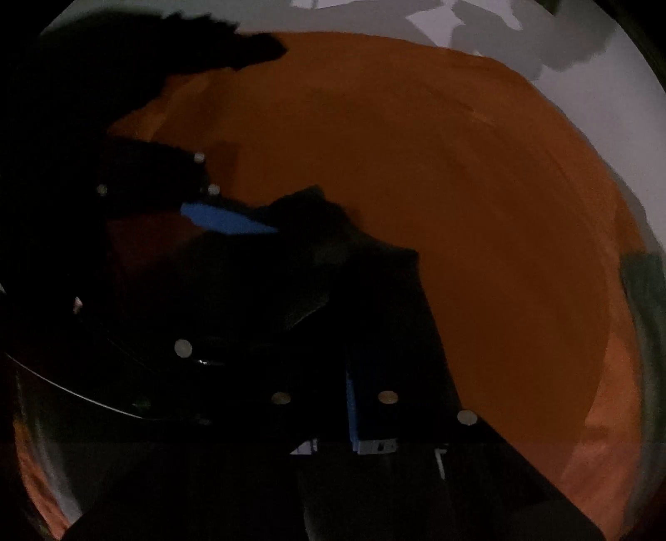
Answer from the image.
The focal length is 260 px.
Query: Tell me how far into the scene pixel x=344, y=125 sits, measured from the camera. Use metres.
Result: It's roughly 0.248m from the lens.
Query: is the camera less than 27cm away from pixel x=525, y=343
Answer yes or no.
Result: Yes.
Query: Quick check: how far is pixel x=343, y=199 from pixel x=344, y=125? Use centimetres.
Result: Around 11.0cm.
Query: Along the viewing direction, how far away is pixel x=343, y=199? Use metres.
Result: Roughly 0.210m.
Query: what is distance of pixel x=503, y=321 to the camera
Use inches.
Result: 6.8in from the camera.
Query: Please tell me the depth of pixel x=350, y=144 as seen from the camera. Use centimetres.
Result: About 23.8cm from the camera.
